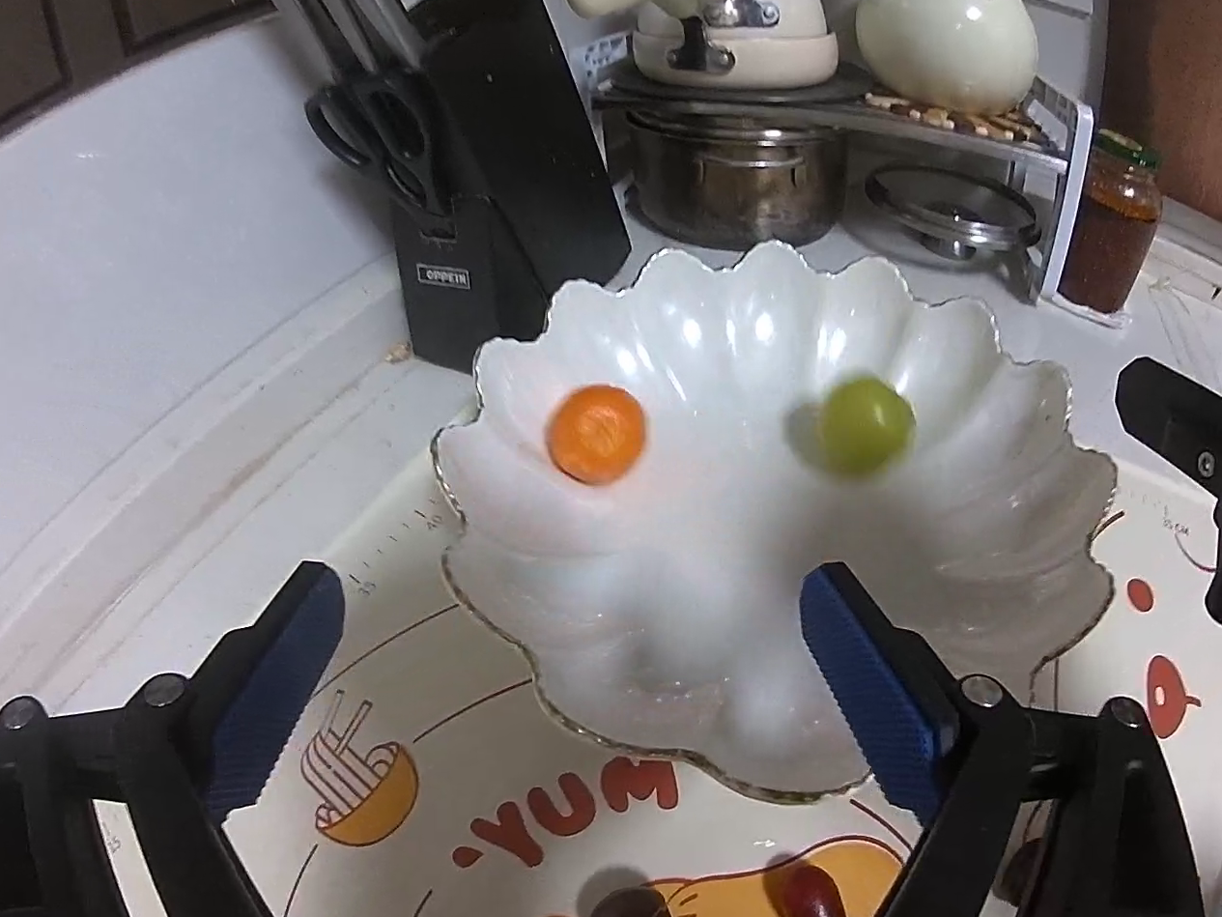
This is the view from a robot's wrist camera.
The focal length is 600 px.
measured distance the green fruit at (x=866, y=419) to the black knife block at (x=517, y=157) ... 23 cm
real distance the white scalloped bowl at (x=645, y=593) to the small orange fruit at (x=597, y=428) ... 8 cm
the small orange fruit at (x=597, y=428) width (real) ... 4 cm
